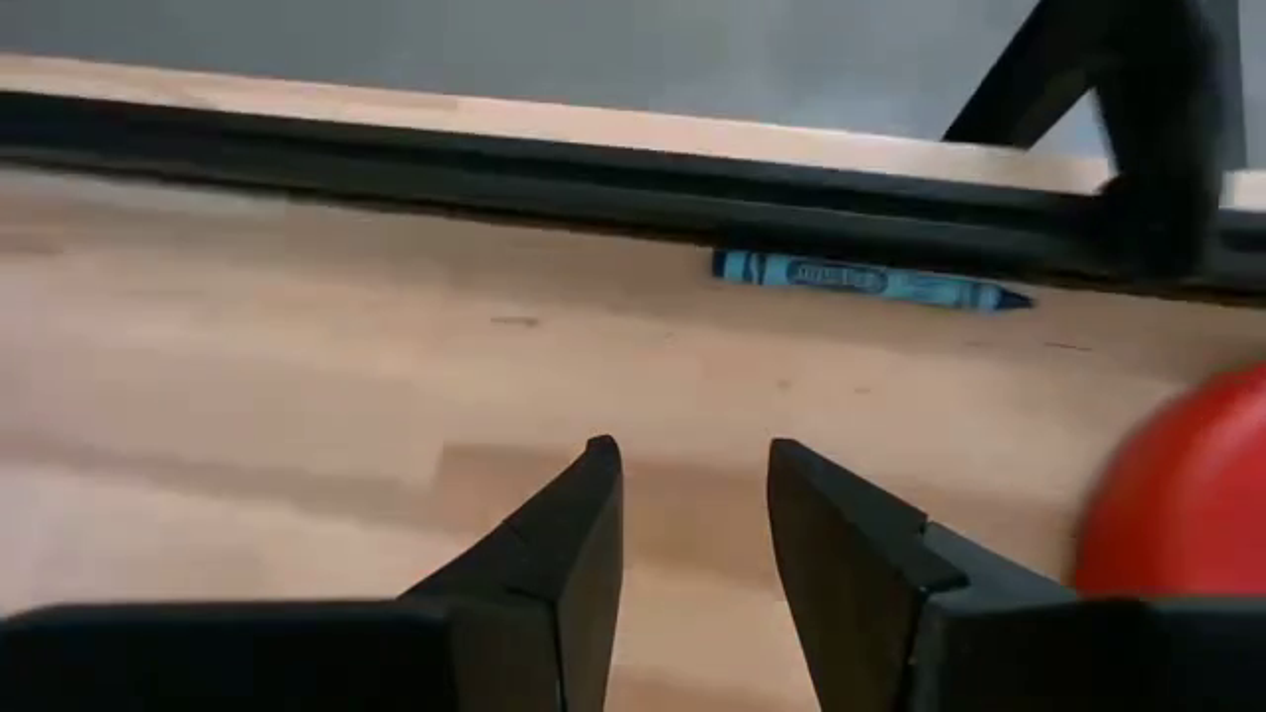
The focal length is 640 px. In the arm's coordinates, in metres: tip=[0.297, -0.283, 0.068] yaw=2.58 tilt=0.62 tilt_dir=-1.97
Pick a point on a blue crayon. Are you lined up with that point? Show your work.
Blue crayon: at (748, 267)
Spot straight below the gripper: (714, 487)
Gap right in the picture ≈ 0.013 m
Gap up in the picture ≈ 0.065 m
Picture right, in the arm's axes = (cos(yaw), sin(yaw)) = (cos(2.58), sin(2.58)) = (-0.846, 0.533)
Picture up, in the arm's axes = (-sin(yaw), cos(yaw)) = (-0.533, -0.846)
Move = gap right · picture right + gap up · picture up = 0.013 · (-0.846, 0.533) + 0.065 · (-0.533, -0.846) = (-0.046, -0.048) m
Target = tip + move = (0.297, -0.283) + (-0.046, -0.048) = (0.251, -0.331) m
Length of the move = √((-0.046)² + (-0.048)²) = 0.066 m
Lined up (within 0.02 m)? 0.066 ≥ 0.02, so no
